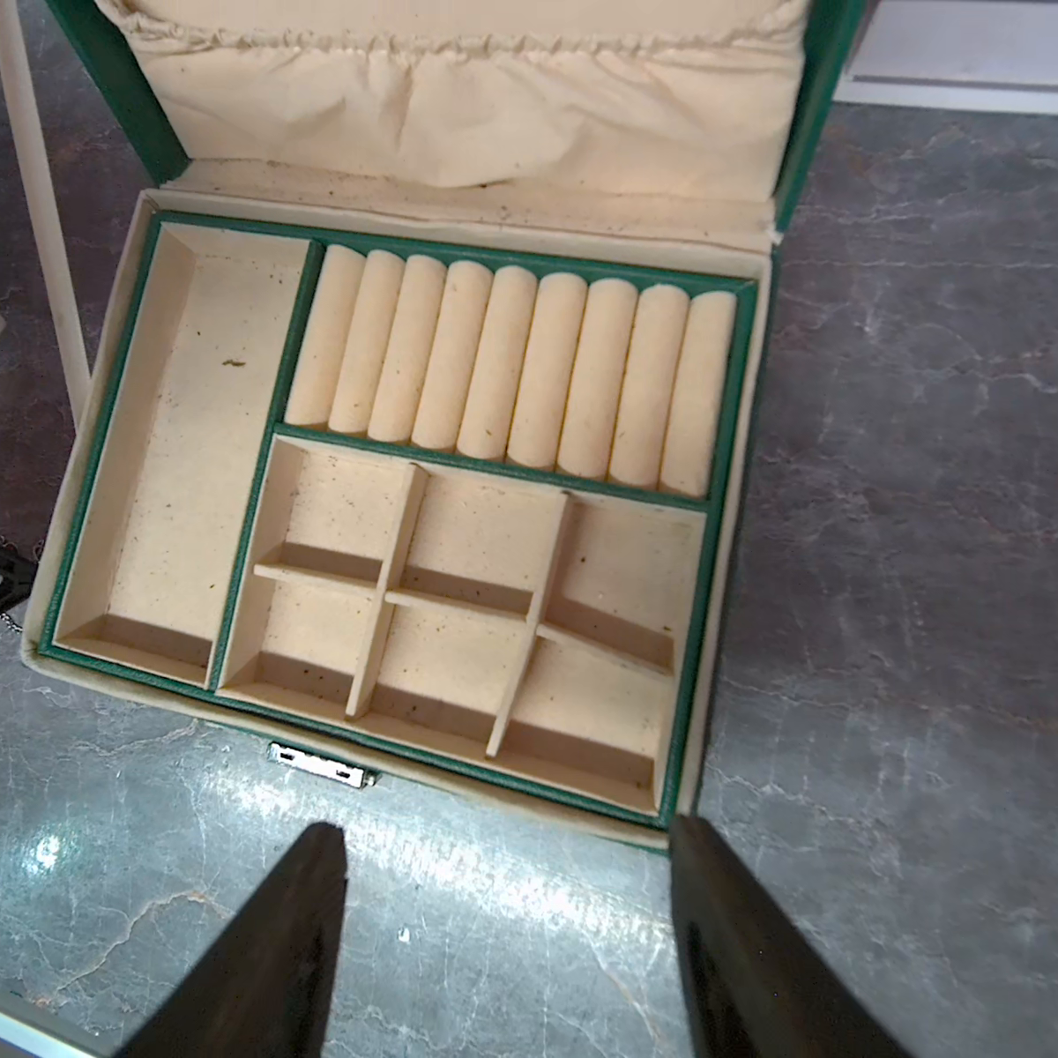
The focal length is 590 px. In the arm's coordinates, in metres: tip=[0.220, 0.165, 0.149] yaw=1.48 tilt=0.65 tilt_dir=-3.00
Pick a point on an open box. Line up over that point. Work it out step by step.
Open box: at (176, 439)
Spot straight below the gripper: (553, 740)
Error right in the picture ~ -0.144 m
Error up in the picture ~ 0.098 m
Picture right, in the arm's axes = (cos(yaw), sin(yaw)) = (cos(1.48), sin(1.48)) = (0.091, 0.996)
Picture up, in the arm's axes = (-sin(yaw), cos(yaw)) = (-0.996, 0.091)
Move = error right * picture right + error up * picture up = -0.144 * (0.091, 0.996) + 0.098 * (-0.996, 0.091) = (-0.111, -0.135) m
Target = tip + move = (0.220, 0.165) + (-0.111, -0.135) = (0.109, 0.030) m
Distance to move = sqrt((-0.111)**2 + (-0.135)**2) = 0.175 m
Lined up to begin with (within 0.02 m)? 0.175 >= 0.02, so no
